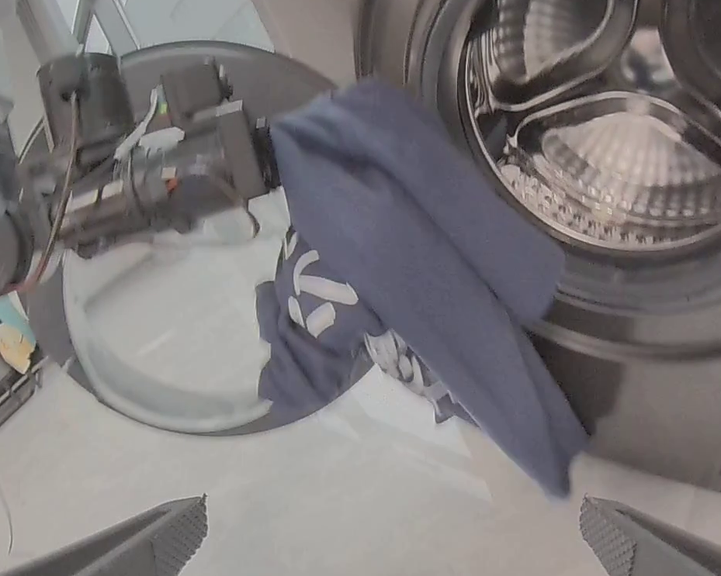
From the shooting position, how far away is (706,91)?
1.204 feet

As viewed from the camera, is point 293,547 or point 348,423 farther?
point 348,423

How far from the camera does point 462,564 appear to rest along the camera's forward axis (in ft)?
1.530

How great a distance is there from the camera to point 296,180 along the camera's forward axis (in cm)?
20.7

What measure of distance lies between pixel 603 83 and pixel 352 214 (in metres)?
0.487

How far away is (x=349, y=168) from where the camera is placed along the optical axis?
21.2 centimetres

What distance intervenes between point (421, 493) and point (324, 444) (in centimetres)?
24.9

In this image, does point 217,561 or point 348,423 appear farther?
point 348,423

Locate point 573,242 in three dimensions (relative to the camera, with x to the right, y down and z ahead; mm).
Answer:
(226, -50, 395)

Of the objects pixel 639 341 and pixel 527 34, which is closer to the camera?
pixel 639 341

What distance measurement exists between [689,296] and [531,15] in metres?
0.443

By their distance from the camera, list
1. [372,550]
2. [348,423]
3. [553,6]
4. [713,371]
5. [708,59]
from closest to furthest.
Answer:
[713,371] → [708,59] → [553,6] → [372,550] → [348,423]

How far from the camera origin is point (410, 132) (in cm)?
21.3

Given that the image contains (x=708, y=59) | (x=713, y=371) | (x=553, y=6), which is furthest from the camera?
(x=553, y=6)

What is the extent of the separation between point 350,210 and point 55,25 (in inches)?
145.82

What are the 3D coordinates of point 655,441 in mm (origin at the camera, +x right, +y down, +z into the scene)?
(350, 183, 390)

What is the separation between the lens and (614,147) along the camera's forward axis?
51.0 centimetres

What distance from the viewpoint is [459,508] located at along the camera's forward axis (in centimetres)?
54.2

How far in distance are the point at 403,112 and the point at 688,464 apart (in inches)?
19.95

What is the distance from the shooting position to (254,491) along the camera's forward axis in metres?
0.744

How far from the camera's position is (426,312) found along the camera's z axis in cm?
22.1

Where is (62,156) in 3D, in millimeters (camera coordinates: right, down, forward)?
(-179, -79, 205)

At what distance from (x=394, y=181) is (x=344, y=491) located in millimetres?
609
